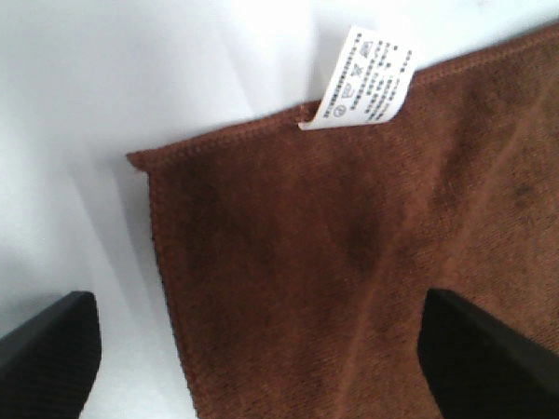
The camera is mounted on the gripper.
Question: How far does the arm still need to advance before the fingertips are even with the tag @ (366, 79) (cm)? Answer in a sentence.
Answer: Along where the gripper points, the separation between its tips and the tag @ (366, 79) is 3 cm.

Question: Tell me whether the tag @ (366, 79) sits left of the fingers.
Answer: No

